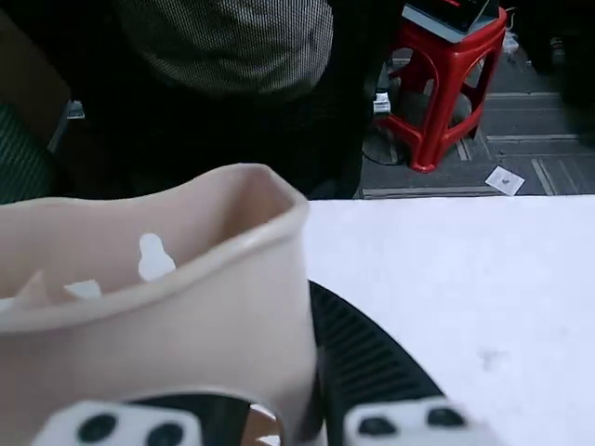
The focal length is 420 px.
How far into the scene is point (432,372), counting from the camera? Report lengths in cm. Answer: Roughly 32.3 cm
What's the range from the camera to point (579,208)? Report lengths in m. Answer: Roughly 0.401 m
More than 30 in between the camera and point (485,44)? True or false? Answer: True
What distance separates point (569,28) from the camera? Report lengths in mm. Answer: Roughly 1323 mm
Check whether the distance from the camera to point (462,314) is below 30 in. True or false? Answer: True
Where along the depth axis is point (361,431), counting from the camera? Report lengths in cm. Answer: Roughly 7.6 cm
